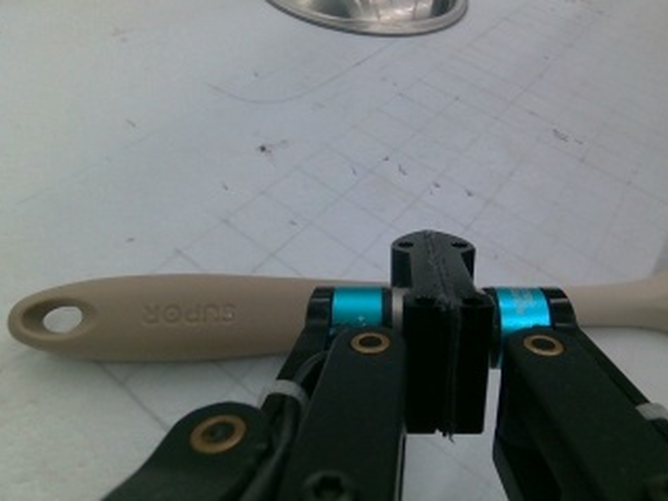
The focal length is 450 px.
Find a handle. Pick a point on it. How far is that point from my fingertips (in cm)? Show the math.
Where the fingertips would meet: at (425, 275), depth ≈ 11.2 cm
Handle: at (151, 318), depth ≈ 11.8 cm
Forward = object depth − fingertip depth = 11.8 − 11.2 = 0.6 cm
Right of the fingertips ≈ -7.1 cm
Down from the fingertips ≈ 1.2 cm
Total distance = √(forward² + right² + down²) = √(0.6² + (-7.1)² + 1.2²) = 7.2 cm
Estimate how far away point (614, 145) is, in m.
0.231
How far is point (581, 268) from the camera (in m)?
0.172
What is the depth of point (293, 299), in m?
0.121
